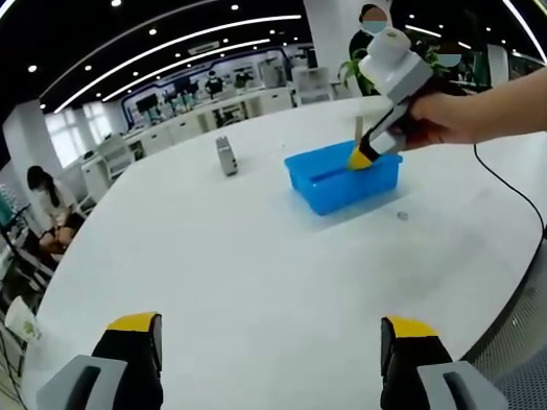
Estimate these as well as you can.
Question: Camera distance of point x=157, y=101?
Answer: I'd estimate 4348 millimeters.

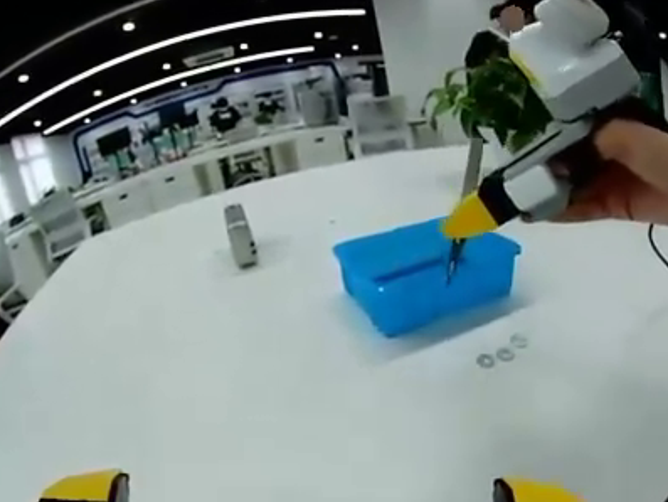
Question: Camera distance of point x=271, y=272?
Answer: I'd estimate 469 millimeters.

